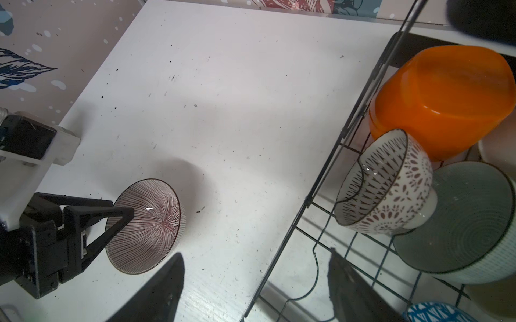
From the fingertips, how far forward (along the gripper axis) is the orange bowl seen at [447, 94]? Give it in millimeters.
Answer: Looks like 118 mm.
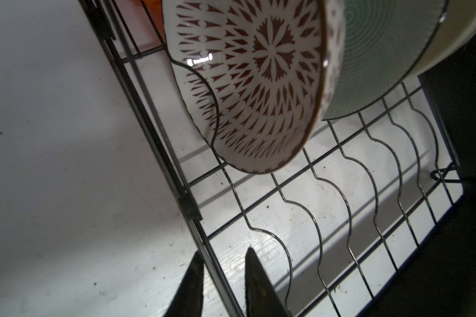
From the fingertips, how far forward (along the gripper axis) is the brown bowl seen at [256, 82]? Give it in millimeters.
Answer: Looks like 70 mm.
